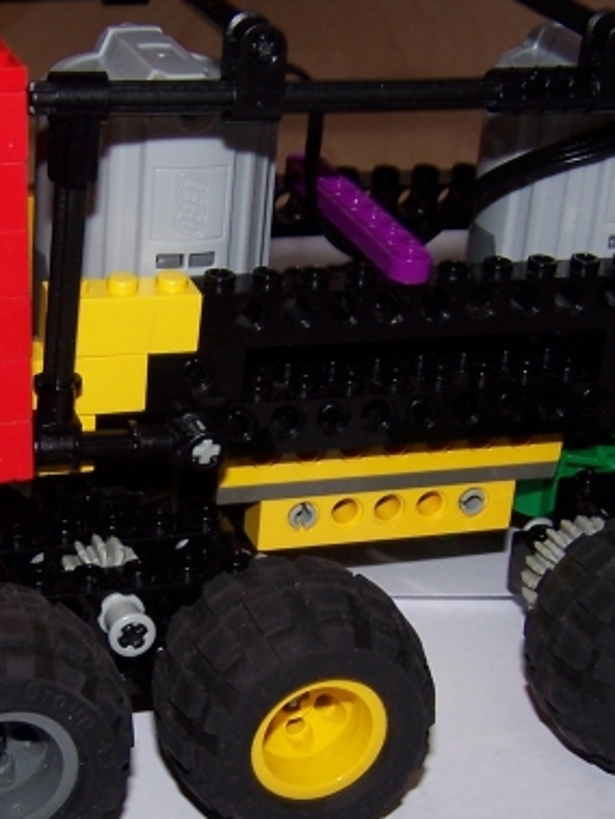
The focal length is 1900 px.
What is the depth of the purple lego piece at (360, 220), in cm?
32.6
